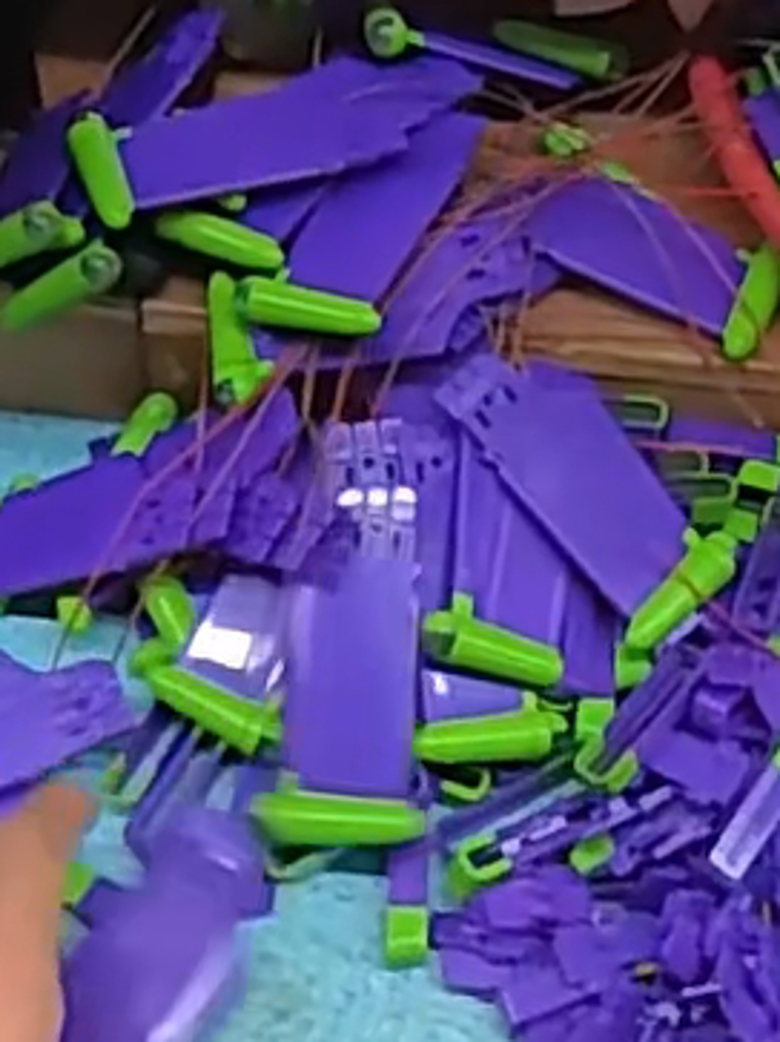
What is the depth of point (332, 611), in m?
0.418
